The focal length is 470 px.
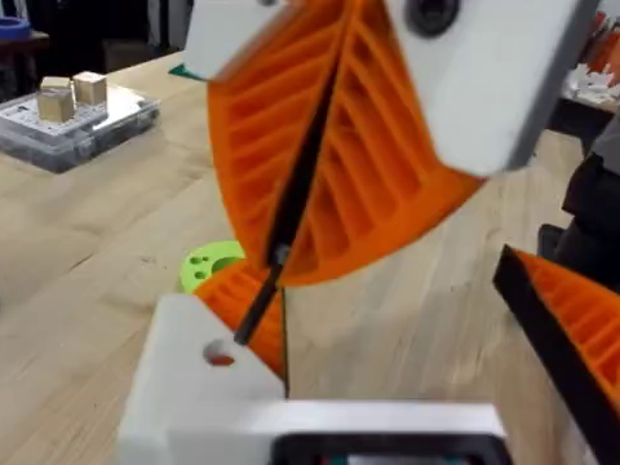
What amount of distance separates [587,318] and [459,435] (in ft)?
0.339

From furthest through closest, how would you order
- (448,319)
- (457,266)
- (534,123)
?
(457,266) > (448,319) > (534,123)

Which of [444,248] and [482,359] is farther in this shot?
[444,248]

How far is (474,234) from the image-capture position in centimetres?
55.0

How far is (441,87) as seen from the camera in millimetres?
108

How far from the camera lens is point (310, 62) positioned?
134 millimetres

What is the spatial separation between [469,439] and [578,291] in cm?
9.3

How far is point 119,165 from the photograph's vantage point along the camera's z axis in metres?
0.545

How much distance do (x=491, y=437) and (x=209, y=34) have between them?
5.06 inches

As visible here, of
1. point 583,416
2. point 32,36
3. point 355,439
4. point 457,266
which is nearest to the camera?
point 355,439

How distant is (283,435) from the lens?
8.1 cm

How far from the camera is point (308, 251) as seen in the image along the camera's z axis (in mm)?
143

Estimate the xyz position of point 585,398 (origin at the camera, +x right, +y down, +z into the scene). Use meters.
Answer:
(0.082, 0.049, 0.144)

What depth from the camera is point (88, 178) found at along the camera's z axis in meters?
0.514

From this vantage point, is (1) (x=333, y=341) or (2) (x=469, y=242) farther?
(2) (x=469, y=242)

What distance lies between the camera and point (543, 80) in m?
0.098

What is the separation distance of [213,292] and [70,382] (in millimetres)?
225

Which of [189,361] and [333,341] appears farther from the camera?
[333,341]

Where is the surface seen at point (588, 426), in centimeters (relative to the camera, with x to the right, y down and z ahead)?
(8.1, 5.7, 14.2)

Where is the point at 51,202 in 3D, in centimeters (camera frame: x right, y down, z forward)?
(-26.5, -3.1, 46.6)

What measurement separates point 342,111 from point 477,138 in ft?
0.130

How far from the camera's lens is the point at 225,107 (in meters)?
0.149

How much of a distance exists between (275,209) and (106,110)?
1.703ft
